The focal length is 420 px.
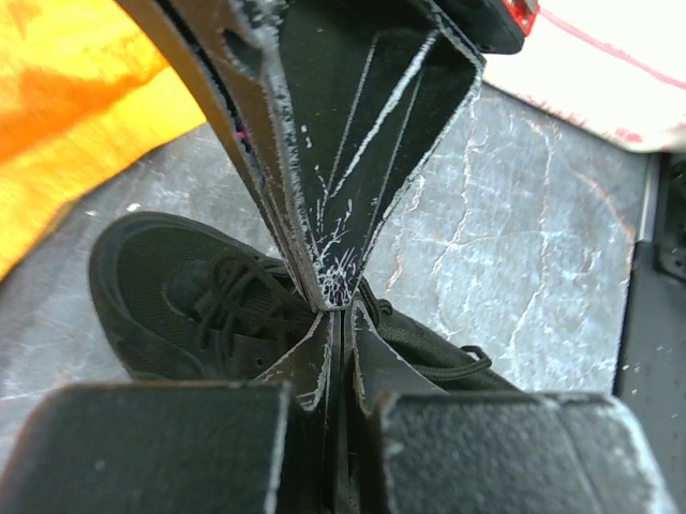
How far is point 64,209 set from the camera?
0.905 ft

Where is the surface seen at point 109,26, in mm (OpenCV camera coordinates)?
(-162, -157, 281)

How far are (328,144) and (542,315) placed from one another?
258mm

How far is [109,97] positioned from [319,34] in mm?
268

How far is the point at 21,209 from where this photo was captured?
0.845 ft

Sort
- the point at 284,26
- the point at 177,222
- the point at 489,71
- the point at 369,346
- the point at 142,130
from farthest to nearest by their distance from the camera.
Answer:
the point at 489,71 → the point at 142,130 → the point at 177,222 → the point at 369,346 → the point at 284,26

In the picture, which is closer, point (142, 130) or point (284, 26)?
point (284, 26)

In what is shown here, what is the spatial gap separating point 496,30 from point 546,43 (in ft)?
1.198

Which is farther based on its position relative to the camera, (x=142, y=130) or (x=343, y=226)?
(x=142, y=130)

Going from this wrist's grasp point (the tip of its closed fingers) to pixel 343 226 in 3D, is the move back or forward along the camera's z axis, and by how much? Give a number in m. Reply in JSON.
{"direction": "back", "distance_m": 0.034}

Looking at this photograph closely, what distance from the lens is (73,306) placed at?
10.14 inches

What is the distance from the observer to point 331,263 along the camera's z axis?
0.118 meters

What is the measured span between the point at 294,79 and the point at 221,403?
0.233 feet

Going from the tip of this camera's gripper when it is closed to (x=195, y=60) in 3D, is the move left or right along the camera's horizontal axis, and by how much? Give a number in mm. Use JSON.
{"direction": "left", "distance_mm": 28}

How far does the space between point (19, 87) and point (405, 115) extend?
245mm

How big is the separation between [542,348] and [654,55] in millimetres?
320

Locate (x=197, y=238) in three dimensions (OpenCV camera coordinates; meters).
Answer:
(-0.079, -0.011, 0.219)

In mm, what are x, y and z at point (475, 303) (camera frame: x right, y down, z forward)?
(90, 32, 299)

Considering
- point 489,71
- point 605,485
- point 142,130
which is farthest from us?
point 489,71

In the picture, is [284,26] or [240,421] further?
[284,26]

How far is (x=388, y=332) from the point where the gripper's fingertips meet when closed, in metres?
0.021

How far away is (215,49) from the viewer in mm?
74

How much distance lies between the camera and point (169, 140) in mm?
321

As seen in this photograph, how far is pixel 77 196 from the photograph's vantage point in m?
0.276

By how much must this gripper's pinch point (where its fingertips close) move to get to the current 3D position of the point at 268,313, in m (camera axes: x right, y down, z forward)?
(-0.032, 0.004, 0.027)

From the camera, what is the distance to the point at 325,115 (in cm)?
9.5

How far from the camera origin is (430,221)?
0.326 meters
